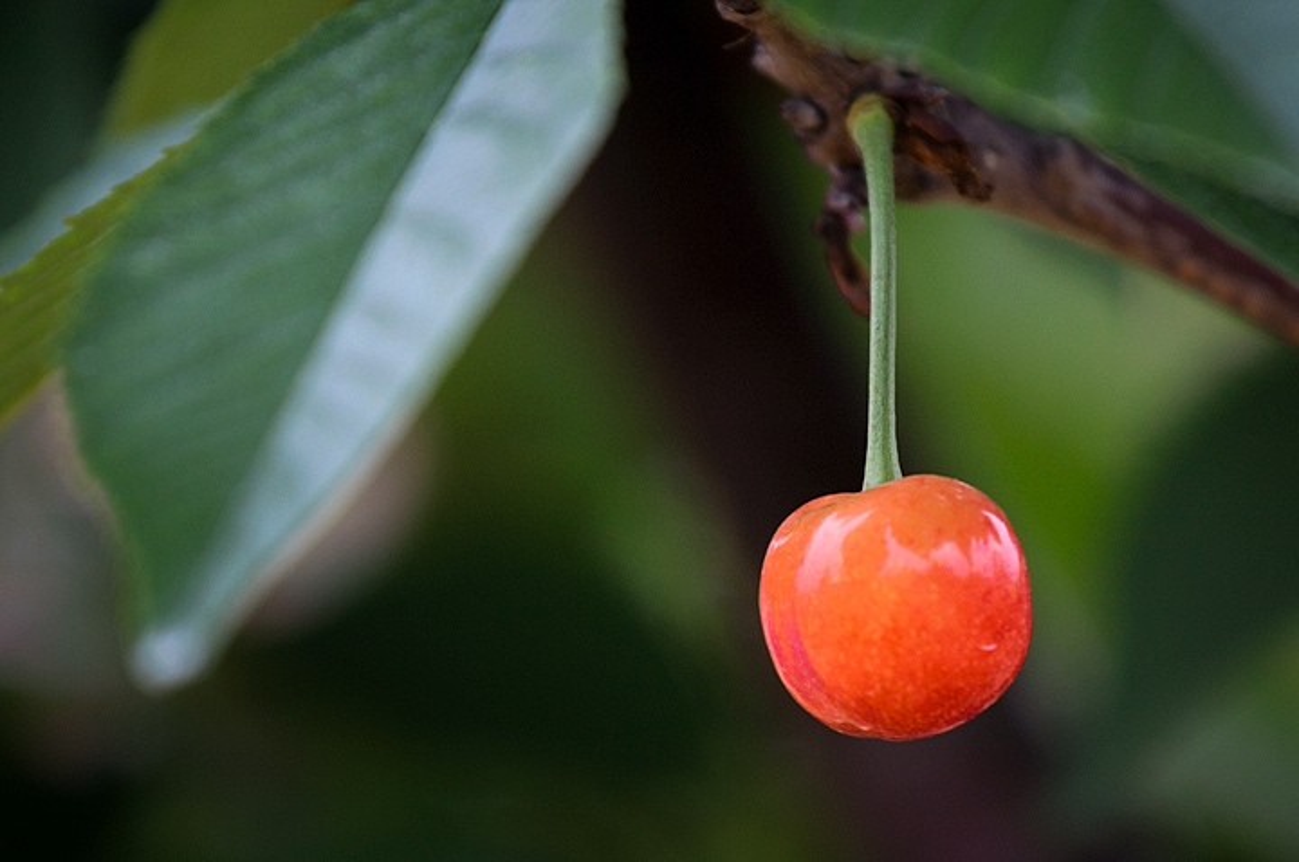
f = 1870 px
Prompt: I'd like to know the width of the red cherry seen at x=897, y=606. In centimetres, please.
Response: about 2.0cm

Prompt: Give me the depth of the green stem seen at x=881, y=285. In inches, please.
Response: about 5.6in

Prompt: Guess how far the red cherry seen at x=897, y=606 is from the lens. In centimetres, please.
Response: about 14.1cm

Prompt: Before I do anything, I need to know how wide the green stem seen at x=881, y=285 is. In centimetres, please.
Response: about 0.2cm

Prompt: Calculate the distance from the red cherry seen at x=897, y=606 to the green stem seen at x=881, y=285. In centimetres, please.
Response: about 2.4cm

